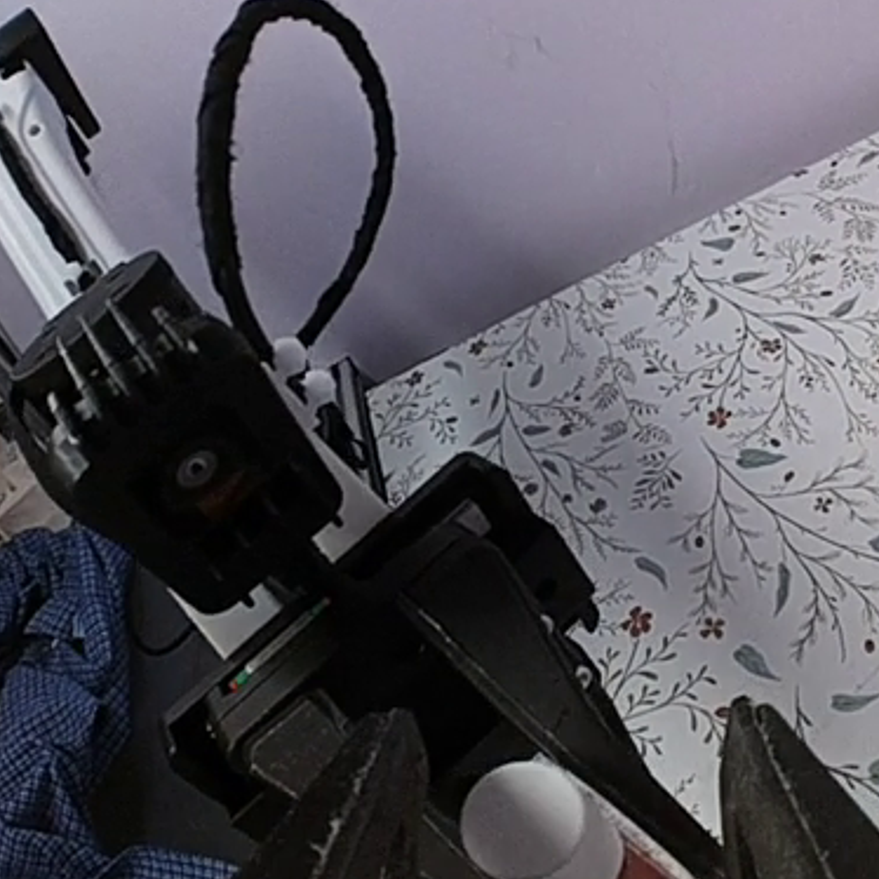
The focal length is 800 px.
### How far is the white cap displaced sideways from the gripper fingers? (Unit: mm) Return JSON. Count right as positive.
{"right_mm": -4}

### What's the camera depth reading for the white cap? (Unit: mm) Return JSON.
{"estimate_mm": 81}

